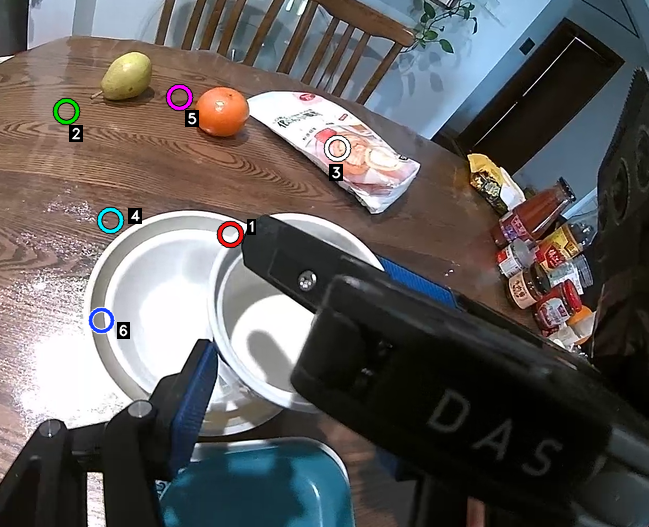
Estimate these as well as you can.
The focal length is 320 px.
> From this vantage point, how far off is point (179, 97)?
13.3 in
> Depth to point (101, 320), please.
5.4 in
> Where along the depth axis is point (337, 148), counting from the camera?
14.0 in
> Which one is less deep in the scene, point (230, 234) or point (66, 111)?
point (230, 234)
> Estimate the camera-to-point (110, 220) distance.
8.7 in
